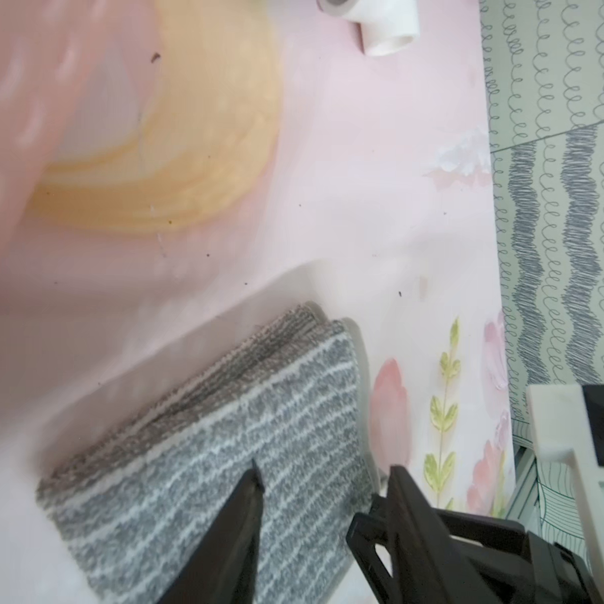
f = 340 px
The printed leaf sprig — how far ahead of the fingertips along the approach axis? Round it.
Answer:
~0.16 metres.
Tell me whether the printed leaf sprig is left or right of the end effector.
Answer:
Right.
Check the distance from my fingertips to the white fitting @ 397,34. Round it.
Answer:
~0.22 metres.
